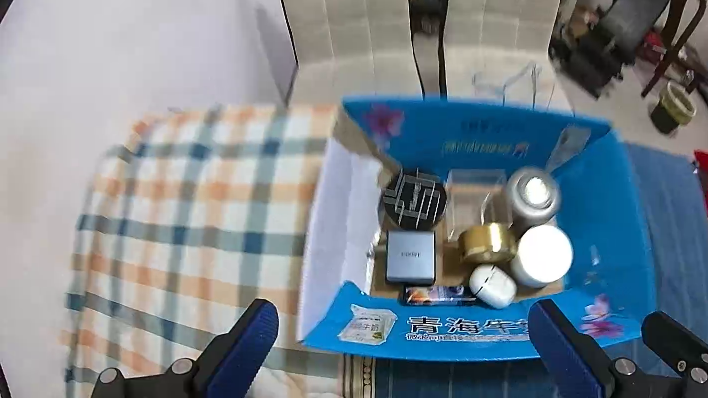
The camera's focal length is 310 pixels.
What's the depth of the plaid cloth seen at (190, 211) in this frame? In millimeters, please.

390mm

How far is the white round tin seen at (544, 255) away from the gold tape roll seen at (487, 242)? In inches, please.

2.8in

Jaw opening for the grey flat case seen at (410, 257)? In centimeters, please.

5.4cm

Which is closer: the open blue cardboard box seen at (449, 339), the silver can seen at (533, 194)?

The open blue cardboard box

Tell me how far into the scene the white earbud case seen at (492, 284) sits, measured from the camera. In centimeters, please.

31.3cm

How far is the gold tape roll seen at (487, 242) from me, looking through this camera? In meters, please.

0.309m

